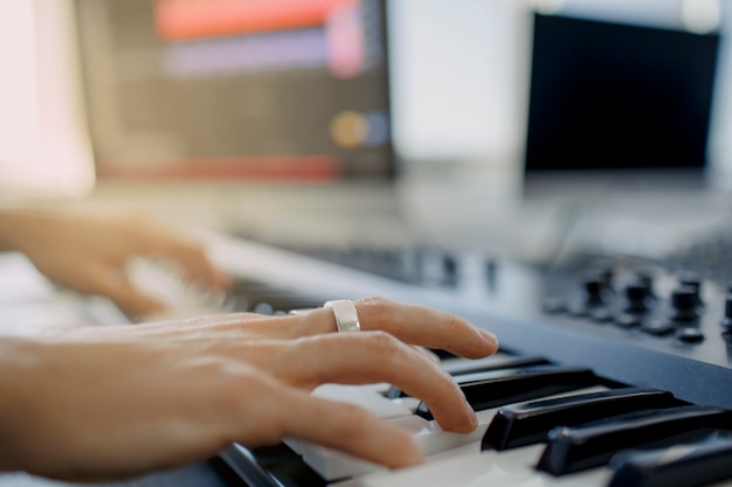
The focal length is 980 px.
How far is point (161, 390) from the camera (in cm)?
33.3
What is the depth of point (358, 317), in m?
0.395
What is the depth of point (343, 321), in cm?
39.1
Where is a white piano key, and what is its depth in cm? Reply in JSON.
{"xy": [422, 436], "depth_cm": 36.3}
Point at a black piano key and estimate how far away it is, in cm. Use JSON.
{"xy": [566, 414], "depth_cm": 36.9}
